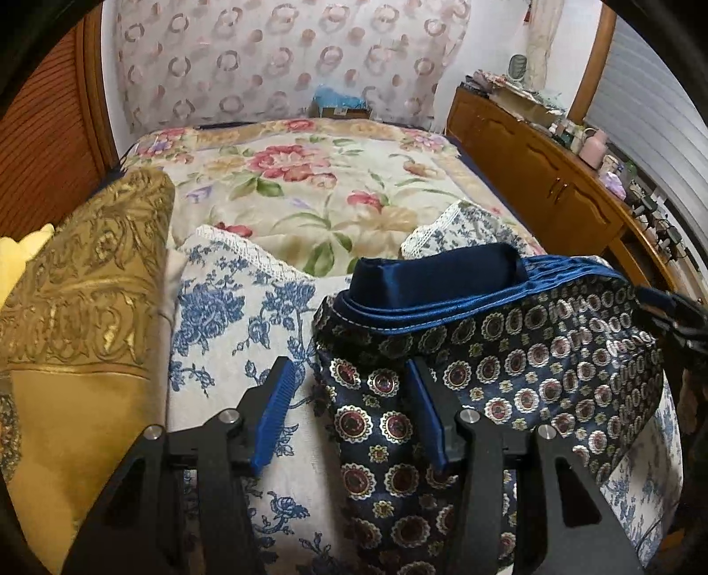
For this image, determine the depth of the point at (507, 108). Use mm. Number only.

1163

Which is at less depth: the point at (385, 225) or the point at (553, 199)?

point at (385, 225)

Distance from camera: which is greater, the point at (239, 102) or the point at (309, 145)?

point at (239, 102)

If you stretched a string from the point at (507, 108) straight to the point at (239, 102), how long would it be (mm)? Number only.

1665

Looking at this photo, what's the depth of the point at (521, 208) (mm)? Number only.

1290

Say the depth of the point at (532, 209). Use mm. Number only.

1205

